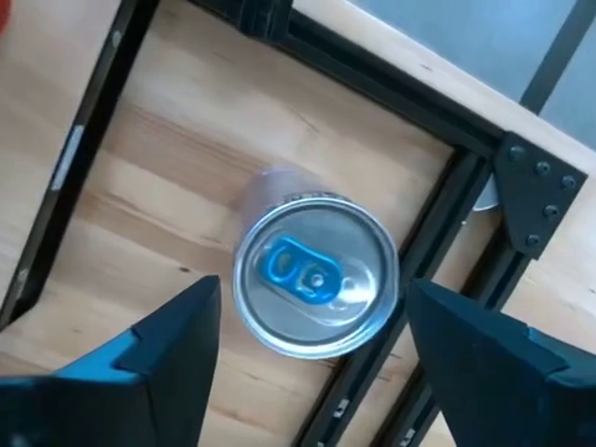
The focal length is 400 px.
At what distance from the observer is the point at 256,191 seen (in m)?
0.238

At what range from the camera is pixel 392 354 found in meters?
0.281

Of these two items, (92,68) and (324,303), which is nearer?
(324,303)

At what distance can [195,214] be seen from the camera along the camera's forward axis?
25.1 cm

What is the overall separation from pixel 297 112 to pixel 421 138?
0.265 feet

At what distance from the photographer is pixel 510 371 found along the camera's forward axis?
2.59 inches

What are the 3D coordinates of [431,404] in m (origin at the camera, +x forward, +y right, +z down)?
(0.280, 0.092, 0.125)

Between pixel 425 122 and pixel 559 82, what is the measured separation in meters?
1.116

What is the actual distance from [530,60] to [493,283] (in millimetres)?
1059

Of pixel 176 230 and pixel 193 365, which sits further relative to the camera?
pixel 176 230

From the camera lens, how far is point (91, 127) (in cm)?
22.1

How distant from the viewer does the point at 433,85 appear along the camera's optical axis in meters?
0.249

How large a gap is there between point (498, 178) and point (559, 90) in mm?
1093

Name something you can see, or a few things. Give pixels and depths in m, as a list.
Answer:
- blue-tabbed silver can [316, 276]: 0.125 m

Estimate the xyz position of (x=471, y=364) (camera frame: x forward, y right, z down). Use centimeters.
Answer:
(7.6, 3.3, 2.7)

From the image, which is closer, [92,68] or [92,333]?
[92,68]

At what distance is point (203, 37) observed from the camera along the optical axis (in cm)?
22.9

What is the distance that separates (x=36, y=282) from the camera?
0.243 m
